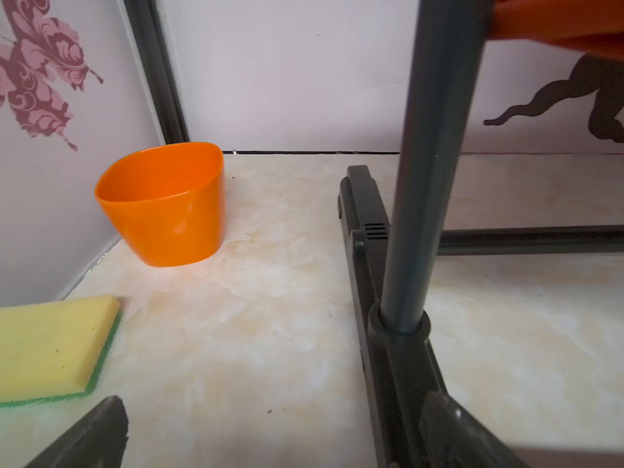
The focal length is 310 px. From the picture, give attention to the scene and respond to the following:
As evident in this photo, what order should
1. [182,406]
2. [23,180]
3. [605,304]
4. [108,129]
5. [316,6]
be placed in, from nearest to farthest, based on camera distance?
[182,406] < [605,304] < [23,180] < [108,129] < [316,6]

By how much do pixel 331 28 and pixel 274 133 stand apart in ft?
0.508

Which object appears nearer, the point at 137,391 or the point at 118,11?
the point at 137,391

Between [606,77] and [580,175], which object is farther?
[606,77]

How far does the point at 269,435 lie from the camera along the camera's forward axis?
0.169 m

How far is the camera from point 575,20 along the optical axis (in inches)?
3.55

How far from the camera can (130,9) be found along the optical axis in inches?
15.41

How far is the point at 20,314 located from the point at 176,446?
157mm

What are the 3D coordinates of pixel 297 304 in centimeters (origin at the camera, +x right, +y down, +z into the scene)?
(-1.2, 5.1, 24.2)

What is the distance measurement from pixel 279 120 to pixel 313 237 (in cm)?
25.7

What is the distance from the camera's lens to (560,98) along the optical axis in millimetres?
448

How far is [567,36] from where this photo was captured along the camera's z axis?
0.312ft

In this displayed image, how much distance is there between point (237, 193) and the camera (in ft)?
1.231

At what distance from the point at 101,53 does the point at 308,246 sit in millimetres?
343

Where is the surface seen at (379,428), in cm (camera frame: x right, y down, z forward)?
(3.1, 8.8, 15.4)

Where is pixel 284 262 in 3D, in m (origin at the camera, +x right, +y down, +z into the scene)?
(-0.026, 0.024, 0.278)

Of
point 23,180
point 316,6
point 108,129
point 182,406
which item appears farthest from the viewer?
point 316,6

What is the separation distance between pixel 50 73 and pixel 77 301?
237 mm

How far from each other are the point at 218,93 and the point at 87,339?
39.7 cm

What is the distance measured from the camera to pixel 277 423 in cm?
17.5

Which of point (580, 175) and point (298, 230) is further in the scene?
point (580, 175)

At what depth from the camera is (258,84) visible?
0.467 meters

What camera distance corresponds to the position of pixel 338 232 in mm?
312
